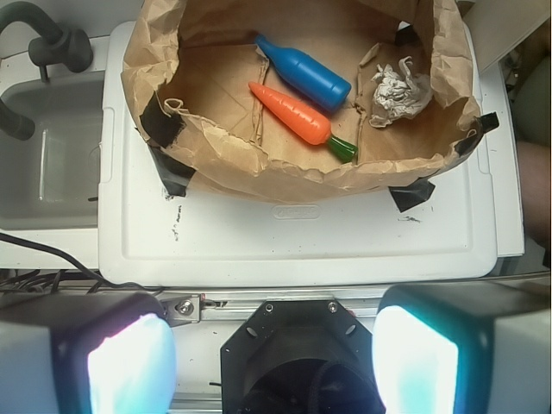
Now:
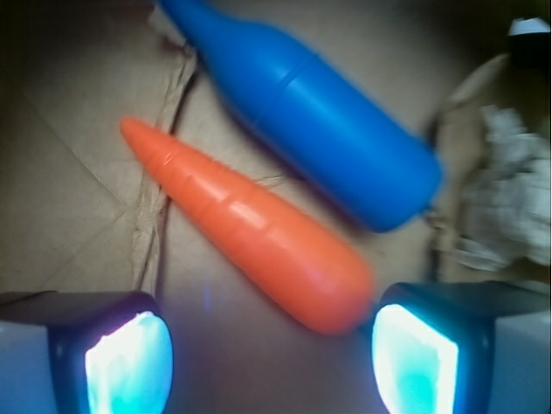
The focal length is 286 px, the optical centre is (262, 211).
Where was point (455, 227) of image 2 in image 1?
[369, 112]
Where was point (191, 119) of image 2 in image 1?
[268, 82]
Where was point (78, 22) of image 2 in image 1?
[227, 52]
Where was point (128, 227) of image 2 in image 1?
[250, 116]
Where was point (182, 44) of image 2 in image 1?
[265, 57]
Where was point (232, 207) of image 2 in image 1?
[283, 103]
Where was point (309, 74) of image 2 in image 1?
[304, 62]
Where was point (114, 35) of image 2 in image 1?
[240, 56]
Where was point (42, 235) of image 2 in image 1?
[222, 121]
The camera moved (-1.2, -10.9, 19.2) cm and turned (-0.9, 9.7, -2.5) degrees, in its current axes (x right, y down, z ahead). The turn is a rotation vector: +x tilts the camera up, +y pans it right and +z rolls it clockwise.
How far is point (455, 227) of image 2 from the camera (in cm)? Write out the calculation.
Match in image 1: (369, 112)
Lens distortion: too large to triangulate
Depth ≈ 10.8 cm
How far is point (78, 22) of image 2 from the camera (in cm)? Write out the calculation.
Match in image 1: (227, 52)
Lens distortion: too large to triangulate
Depth ≈ 9.6 cm
